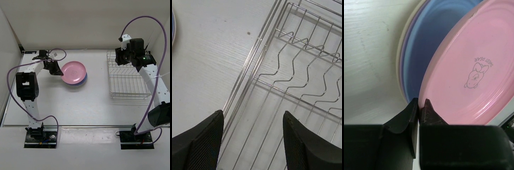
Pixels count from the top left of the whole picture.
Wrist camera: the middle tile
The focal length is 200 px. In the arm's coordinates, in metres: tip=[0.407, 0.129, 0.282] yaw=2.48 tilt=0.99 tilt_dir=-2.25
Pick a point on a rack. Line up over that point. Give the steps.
Rack: at (334, 95)
Spot straight below the gripper: (254, 114)
Offset right in the image ≈ 0.164 m
Offset up in the image ≈ 0.042 m
Image right, in the arm's axes = (cos(yaw), sin(yaw)) = (cos(2.48), sin(2.48)) = (-0.789, 0.614)
Image up, in the arm's axes = (-sin(yaw), cos(yaw)) = (-0.614, -0.789)
Move = offset right × image right + offset up × image up = 0.164 × (-0.789, 0.614) + 0.042 × (-0.614, -0.789) = (-0.155, 0.068) m
Goal = tip + move = (0.407, 0.129) + (-0.155, 0.068) = (0.252, 0.197) m
Distance to move = √((-0.155)² + 0.068²) = 0.169 m
Lined up already (within 0.02 m)? 0.169 ≥ 0.02, so no
